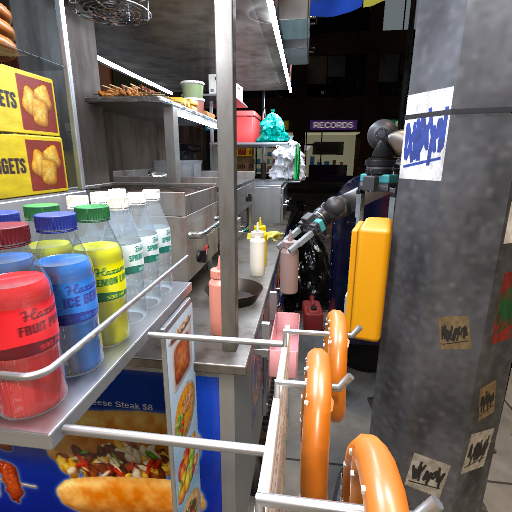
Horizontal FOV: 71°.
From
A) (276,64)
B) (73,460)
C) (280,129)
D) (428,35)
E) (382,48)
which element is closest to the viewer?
(428,35)

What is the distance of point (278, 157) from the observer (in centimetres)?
283.3

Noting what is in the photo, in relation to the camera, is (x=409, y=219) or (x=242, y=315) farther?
(x=242, y=315)

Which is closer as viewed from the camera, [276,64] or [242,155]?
[276,64]

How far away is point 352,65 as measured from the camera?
19.65 metres

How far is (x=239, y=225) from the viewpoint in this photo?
5.246ft

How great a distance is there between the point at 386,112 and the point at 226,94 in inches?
862.51

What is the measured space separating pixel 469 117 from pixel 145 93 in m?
1.07

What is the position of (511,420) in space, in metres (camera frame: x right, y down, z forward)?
(1.383, 0.891, 1.940)

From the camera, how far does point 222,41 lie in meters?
0.66

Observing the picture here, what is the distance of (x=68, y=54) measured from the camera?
65.7 cm

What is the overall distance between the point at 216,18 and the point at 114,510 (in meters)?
1.19

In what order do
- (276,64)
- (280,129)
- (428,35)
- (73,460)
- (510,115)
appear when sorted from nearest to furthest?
1. (510,115)
2. (428,35)
3. (73,460)
4. (276,64)
5. (280,129)

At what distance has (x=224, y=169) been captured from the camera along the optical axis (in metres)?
0.72

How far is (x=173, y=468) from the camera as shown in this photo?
2.277 feet

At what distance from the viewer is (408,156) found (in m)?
0.63

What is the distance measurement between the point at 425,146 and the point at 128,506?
1.10 metres

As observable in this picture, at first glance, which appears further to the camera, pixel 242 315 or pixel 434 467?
pixel 242 315

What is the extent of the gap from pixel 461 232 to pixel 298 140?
21376mm

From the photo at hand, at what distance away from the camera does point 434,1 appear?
0.56 m

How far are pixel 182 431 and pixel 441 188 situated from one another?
666 mm

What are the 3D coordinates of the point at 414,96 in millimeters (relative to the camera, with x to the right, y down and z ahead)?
(269, -270, 607)

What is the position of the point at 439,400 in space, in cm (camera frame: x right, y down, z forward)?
(33.8, 26.6, 66.0)
